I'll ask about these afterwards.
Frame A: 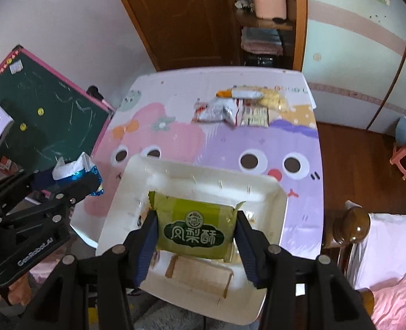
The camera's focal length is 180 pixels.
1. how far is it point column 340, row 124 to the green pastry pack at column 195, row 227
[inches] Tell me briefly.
About 58.5 inches apart.
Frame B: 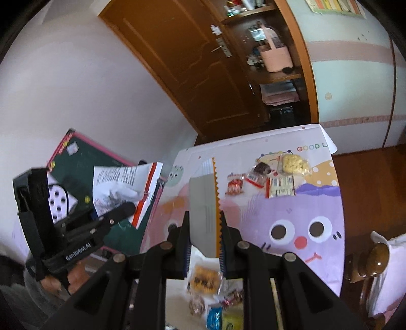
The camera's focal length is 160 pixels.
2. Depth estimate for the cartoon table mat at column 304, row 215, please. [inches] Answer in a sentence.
The cartoon table mat at column 304, row 215 sits about 12.5 inches away.
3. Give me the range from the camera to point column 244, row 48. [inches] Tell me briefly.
About 37.0 inches from the camera.
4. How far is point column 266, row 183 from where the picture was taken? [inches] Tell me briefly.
Around 17.0 inches.
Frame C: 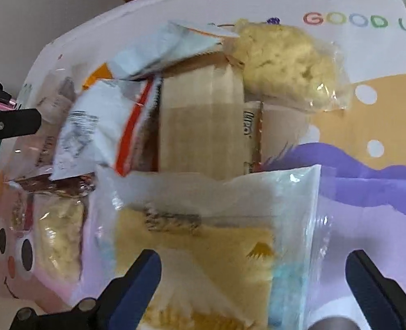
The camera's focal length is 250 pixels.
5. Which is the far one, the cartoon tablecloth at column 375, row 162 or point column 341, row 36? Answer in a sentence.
My answer is point column 341, row 36.
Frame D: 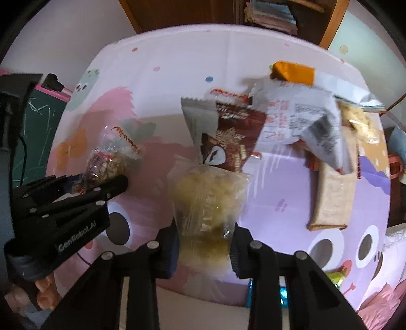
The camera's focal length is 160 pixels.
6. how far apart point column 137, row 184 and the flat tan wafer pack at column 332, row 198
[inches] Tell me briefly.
Just about 8.3 inches.
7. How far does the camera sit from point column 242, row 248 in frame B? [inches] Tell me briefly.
Approximately 2.9 inches.
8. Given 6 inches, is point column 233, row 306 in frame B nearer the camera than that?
No
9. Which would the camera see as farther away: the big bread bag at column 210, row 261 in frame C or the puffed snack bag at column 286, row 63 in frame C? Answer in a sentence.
The puffed snack bag sits farther back.
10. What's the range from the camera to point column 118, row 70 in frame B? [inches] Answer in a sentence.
The camera is 37.3 inches from point column 118, row 70 in frame B.
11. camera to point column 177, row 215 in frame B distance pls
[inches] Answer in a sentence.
It's roughly 21.4 inches from the lens.
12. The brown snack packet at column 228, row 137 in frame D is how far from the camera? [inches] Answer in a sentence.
The camera is 3.9 inches from the brown snack packet at column 228, row 137 in frame D.
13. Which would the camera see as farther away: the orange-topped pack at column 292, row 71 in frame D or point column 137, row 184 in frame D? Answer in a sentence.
Point column 137, row 184 in frame D is farther.
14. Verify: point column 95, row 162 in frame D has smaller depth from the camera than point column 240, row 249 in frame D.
No
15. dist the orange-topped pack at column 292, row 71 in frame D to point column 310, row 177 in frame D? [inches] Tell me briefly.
Roughly 4.3 inches in a straight line.
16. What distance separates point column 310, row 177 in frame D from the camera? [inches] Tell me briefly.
Somewhere near 5.4 inches.
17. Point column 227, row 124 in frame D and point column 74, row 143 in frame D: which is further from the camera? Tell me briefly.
Looks like point column 74, row 143 in frame D.
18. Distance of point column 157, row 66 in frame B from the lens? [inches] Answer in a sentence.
I'd estimate 48.0 inches.
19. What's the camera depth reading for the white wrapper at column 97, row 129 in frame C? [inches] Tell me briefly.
Depth: 5.6 inches.
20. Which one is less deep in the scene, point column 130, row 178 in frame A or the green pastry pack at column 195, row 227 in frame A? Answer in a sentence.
That would be the green pastry pack at column 195, row 227 in frame A.
